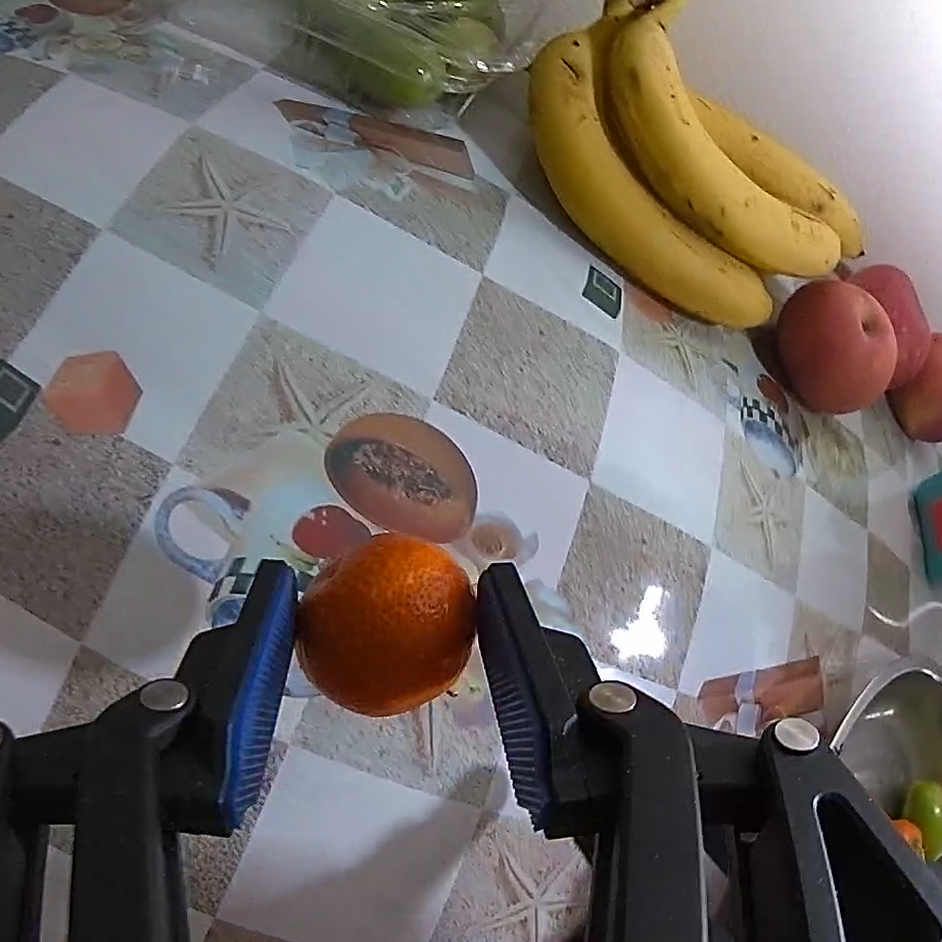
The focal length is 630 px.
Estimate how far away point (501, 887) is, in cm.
16.3
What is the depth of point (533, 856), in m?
0.170
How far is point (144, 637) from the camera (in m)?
0.166
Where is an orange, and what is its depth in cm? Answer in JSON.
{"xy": [388, 617], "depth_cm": 11.4}
